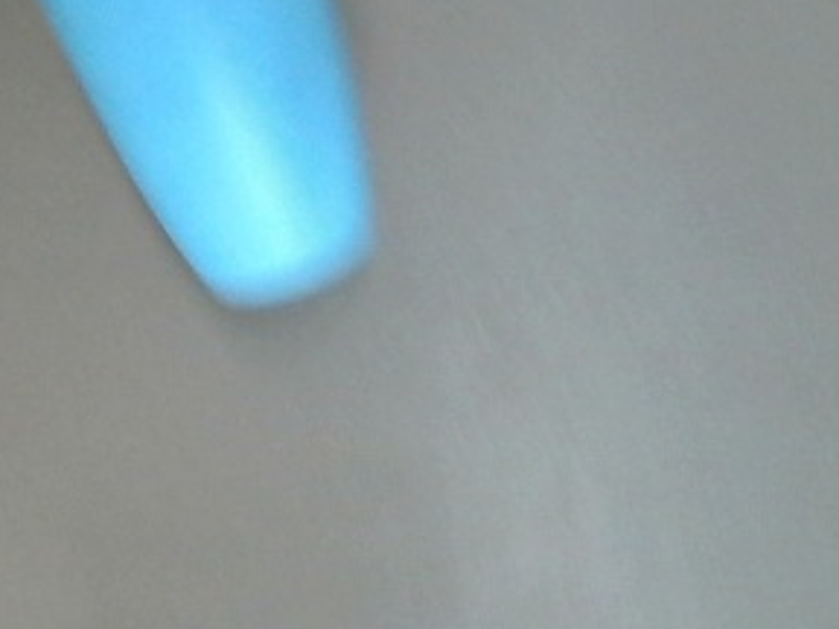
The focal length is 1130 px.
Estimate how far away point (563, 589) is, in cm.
39.3
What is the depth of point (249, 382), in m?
0.381
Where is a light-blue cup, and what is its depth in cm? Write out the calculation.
Pixel: (190, 7)
Edges: (115, 143), (344, 49)
Span in pixels = sqrt((344 - 115)^2 + (143 - 49)^2) = 248 px
Actual span ≈ 6.7 cm
Depth = focal length * actual span / span in pixels = 1130 * 6.7 / 248 = 30.5 cm
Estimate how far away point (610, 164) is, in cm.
35.4
